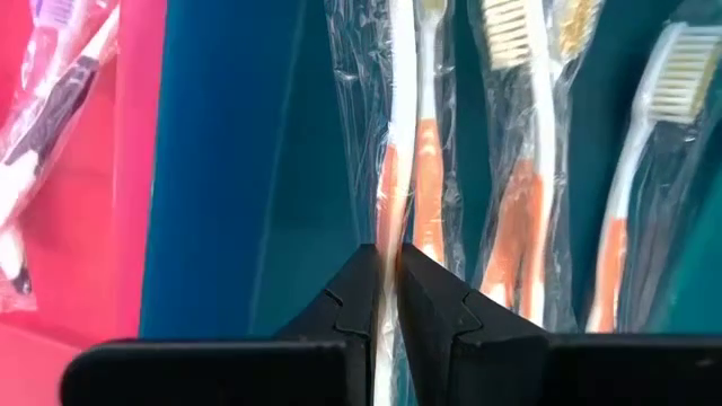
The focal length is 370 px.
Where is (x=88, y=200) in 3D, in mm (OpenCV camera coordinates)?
(-139, 0, 186)

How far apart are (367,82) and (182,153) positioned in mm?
69

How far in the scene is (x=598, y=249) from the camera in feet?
0.443

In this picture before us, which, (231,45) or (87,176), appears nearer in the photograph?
(231,45)

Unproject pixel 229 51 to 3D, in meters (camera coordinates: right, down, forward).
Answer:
(-0.041, -0.047, 0.116)

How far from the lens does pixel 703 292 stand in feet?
0.411

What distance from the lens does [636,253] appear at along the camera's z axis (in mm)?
131

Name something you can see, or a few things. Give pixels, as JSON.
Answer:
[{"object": "orange toothbrush", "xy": [393, 169]}]

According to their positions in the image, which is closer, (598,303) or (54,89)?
(598,303)

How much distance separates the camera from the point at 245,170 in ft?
0.467

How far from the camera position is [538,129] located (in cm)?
11.4

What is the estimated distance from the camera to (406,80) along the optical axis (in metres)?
0.121

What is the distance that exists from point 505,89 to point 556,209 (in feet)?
0.142

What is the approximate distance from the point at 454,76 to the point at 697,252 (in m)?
0.104

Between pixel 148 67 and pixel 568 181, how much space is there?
0.596 feet

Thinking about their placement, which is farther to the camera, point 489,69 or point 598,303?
point 598,303

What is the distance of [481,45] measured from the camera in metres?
0.112

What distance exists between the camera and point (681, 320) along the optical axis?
0.130 m
